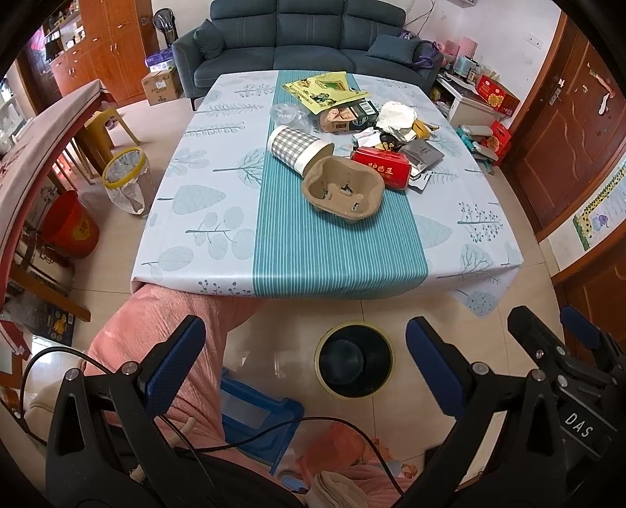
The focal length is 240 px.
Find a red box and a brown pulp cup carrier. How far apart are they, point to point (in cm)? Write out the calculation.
Red box: at (394, 166), depth ≈ 33.8 cm
Brown pulp cup carrier: at (344, 187), depth ≈ 36.6 cm
Offset across the image ≈ 8.1 cm
Depth offset = 36.6 - 33.8 = 2.8 cm
Distance = √(offset across the image² + depth offset²) = √(8.1² + 2.8²) = 8.6 cm
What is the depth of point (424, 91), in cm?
153.0
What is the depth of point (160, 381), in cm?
6.5
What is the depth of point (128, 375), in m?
0.06
